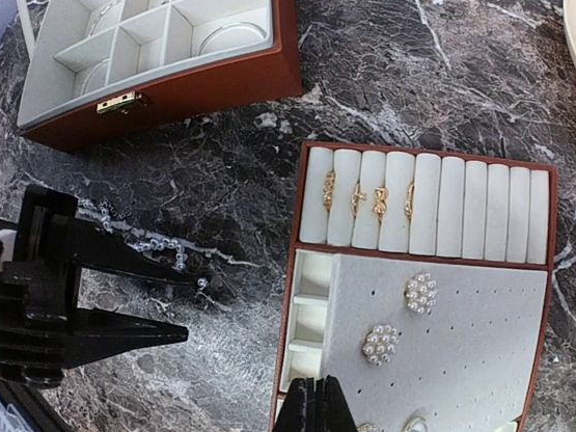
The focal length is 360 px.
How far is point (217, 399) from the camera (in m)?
0.219
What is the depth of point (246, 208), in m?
0.233
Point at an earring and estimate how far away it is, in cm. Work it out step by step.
Position in the image: (420, 288)
Edges: (421, 273), (421, 313)
Span in pixels = 313 - 273 = 40 px
True span ≈ 1.4 cm
Depth = focal length × true span / span in pixels = 360 × 1.4 / 40 = 12.6 cm
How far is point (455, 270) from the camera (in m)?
0.126
